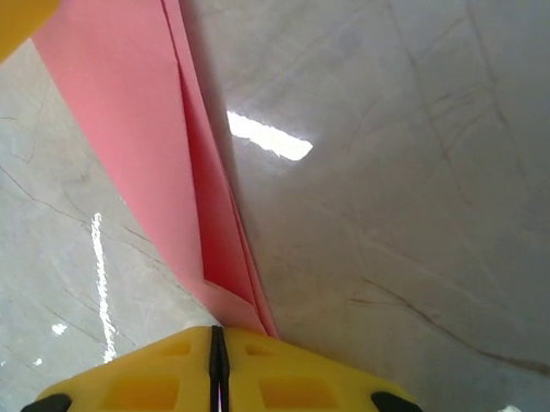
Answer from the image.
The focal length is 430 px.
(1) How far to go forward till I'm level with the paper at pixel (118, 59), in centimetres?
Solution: 0.8
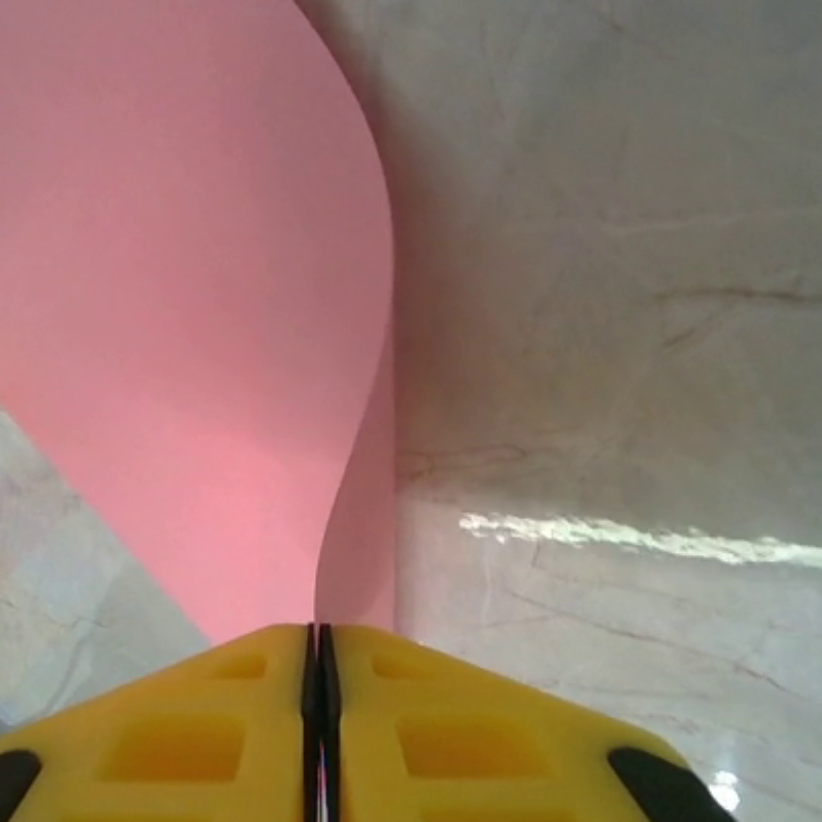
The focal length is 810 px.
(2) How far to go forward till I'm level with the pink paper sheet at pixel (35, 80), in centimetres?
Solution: 3.2
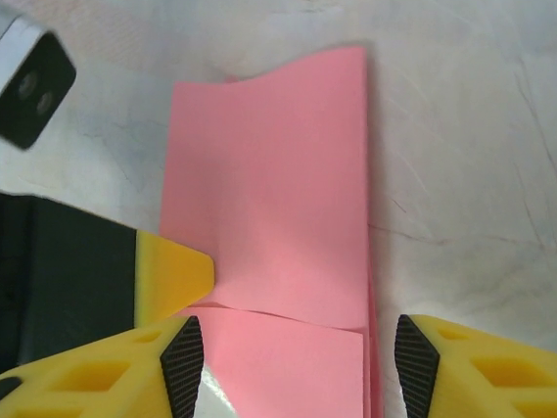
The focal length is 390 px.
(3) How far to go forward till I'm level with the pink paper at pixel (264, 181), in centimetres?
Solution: 7.6
